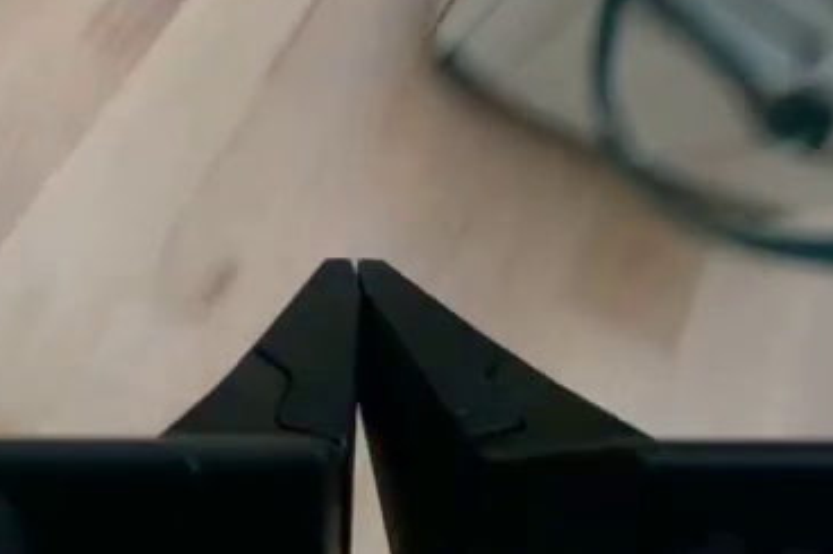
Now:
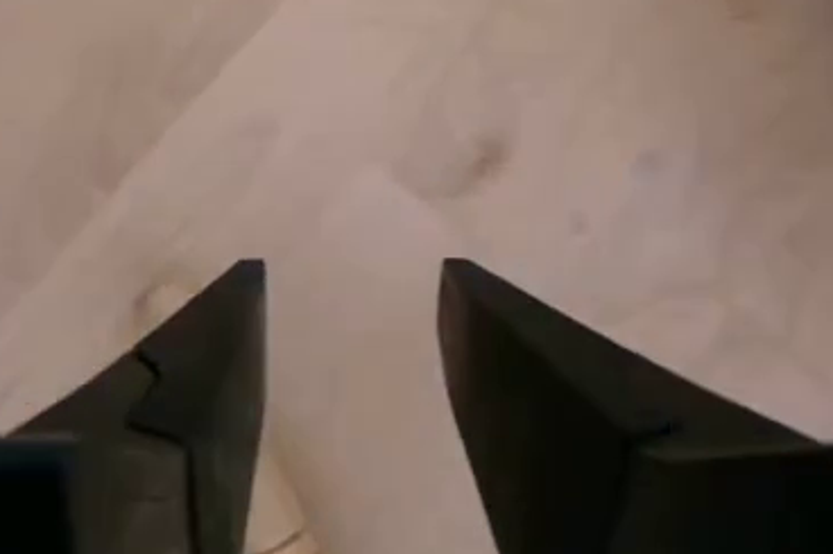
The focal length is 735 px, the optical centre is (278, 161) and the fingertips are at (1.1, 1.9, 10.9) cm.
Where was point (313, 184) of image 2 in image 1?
[85, 327]
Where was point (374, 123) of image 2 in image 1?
[130, 268]
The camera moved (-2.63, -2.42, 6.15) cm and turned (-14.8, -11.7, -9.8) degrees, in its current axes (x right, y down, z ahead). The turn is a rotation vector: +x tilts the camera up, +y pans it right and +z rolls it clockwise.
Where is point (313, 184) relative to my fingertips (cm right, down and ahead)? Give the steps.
Same point in image 1: (85, 327)
Lens distortion: small
Corrected for the turn = (85, 327) rotated by (14.8, 11.7, 9.8) degrees = (233, 112)
Disparity in x = 233 - 313 = -80 px
Pixels from centre = 233 - 278 = -45 px
Depth = (focal length * move right - pixels from centre * move ahead) / disparity = (735 * (-2.63) - (-45) * 6.15) / (-80) = (-1933.05 - (-276.75)) / (-80) = -1656.3 / (-80) = 20.7 cm
Right of the camera = (x - centre x) * depth / focal length = (313 - 278) * 20.7 / 735 = 1.0 cm
Down from the camera = (y - centre y) * depth / focal length = (184 - 161) * 20.7 / 735 = 0.6 cm
From the fingertips = (right, down, depth) - fingertips = (1.0, 0.6, 20.7) - (1.1, 1.9, 10.9) = (-0.1, -1.3, 9.8) cm
Between the fingers? no
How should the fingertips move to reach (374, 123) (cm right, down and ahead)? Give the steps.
Same point in image 1: (130, 268)
Lens distortion: small
Corrected for the turn = (130, 268) rotated by (14.8, 11.7, 9.8) degrees = (283, 64)
Disparity in x = 283 - 374 = -91 px
Pixels from centre = 283 - 278 = 5 px
Depth = (focal length * move right - pixels from centre * move ahead) / disparity = (735 * (-2.63) - 5 * 6.15) / (-91) = (-1933.05 - 30.75) / (-91) = -1963.8 / (-91) = 21.6 cm
Right of the camera = (x - centre x) * depth / focal length = (374 - 278) * 21.6 / 735 = 2.8 cm
Down from the camera = (y - centre y) * depth / focal length = (123 - 161) * 21.6 / 735 = -1.1 cm
From the fingertips = (right, down, depth) - fingertips = (2.8, -1.1, 21.6) - (1.1, 1.9, 10.9) = (1.7, -3.0, 10.7) cm
Between the fingers? no
